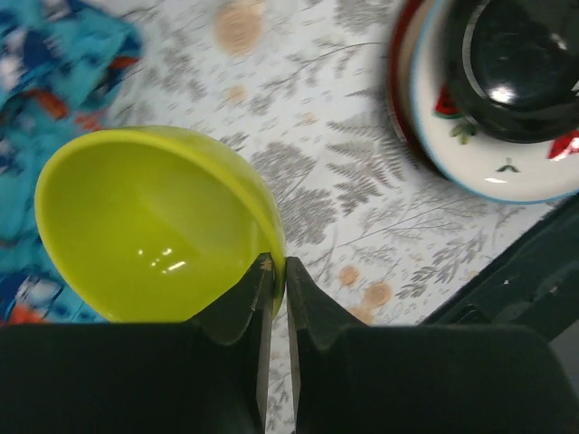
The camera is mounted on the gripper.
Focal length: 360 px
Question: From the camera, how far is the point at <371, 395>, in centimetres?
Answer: About 3.1 centimetres

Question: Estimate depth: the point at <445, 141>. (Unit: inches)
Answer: About 11.5 inches

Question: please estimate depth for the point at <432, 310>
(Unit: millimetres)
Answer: About 380 millimetres

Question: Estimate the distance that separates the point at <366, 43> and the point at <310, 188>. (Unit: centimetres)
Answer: About 13.4 centimetres

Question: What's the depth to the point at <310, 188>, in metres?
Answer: About 0.334 metres

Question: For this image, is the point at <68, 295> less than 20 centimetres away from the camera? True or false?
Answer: False

